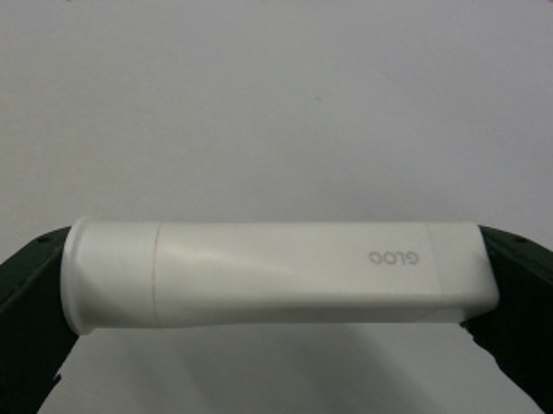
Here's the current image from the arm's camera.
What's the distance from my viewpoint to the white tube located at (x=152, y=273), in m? around 0.070 m
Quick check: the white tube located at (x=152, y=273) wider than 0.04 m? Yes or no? no
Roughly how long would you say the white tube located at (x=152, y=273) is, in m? around 0.080 m
